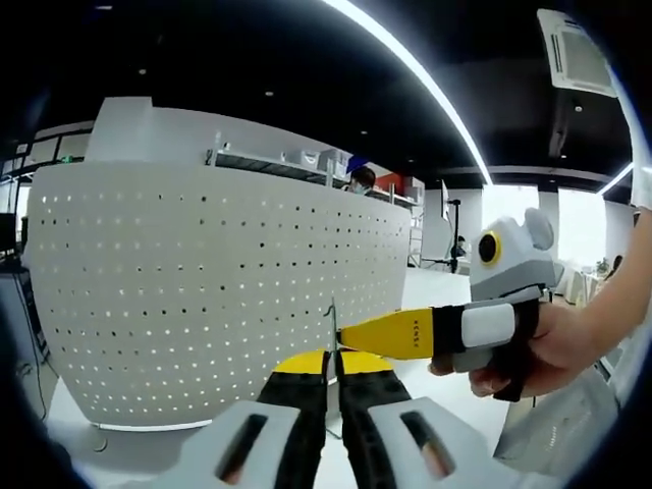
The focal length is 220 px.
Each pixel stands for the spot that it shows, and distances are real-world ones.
I'm wondering how far the point at (x=469, y=179) is from the point at (x=463, y=123).
A string stretched from the point at (x=463, y=123) to the point at (x=469, y=179) would measure 2.79 m.
How far from the camera would you say the point at (x=214, y=376) is?
From where the picture was taken, the point at (x=214, y=376) is about 0.23 m away.
What is the distance between the camera and the point at (x=191, y=269)?
The camera depth at the point at (x=191, y=269) is 0.21 m.
Camera-to-point at (x=433, y=125) range?
The camera is separated from the point at (x=433, y=125) by 2.73 m.
